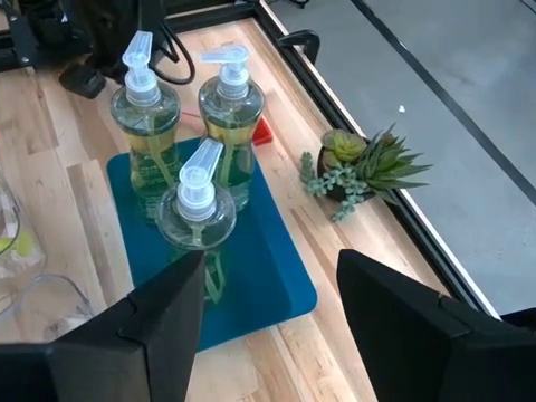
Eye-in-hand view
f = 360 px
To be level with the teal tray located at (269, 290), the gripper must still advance 29 cm.
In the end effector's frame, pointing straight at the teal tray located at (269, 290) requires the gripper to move down.
